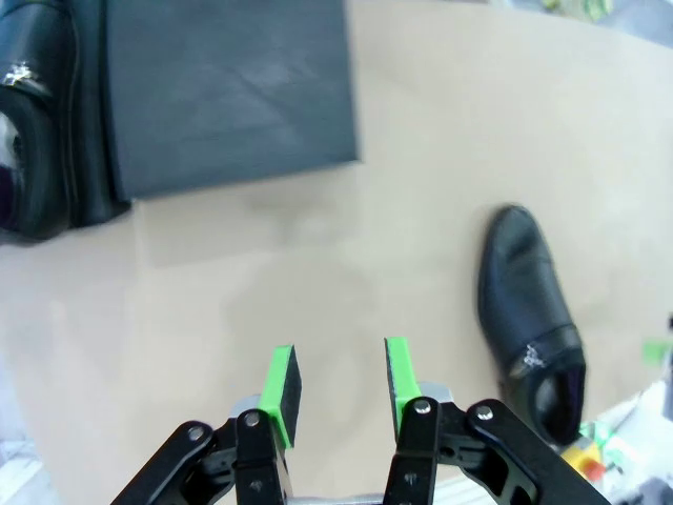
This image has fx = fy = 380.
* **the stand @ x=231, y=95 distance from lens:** 0.287 m.
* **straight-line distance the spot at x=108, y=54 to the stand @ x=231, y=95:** 0.124 m.
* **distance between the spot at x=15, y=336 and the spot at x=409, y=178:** 0.502 m.
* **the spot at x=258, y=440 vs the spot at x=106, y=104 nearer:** The spot at x=258, y=440.
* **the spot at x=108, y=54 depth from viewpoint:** 0.255 m.
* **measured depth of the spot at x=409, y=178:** 0.389 m.
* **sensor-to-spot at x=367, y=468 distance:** 0.395 m.
